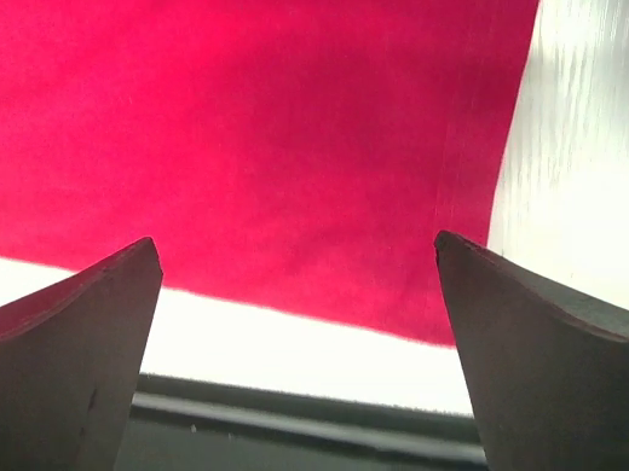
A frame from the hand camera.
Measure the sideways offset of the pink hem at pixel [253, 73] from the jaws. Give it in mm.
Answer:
Left by 20 millimetres.
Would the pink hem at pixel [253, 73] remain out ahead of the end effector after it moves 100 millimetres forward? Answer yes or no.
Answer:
No.
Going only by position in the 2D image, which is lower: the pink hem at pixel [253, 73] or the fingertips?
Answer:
The fingertips.
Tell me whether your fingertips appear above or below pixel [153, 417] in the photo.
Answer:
Above.
